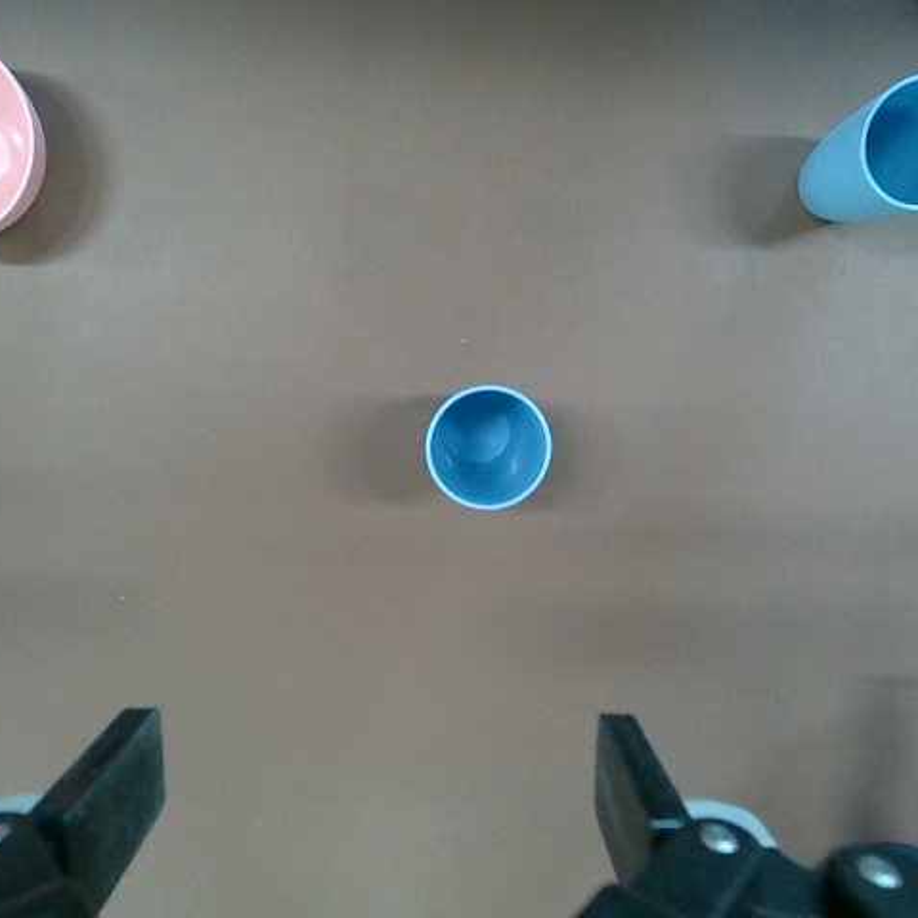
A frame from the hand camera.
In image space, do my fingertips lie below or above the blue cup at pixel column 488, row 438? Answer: below
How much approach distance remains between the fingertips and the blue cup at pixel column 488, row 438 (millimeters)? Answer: 404
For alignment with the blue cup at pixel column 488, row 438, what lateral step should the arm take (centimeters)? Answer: right 5.5
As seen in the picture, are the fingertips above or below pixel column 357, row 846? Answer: above
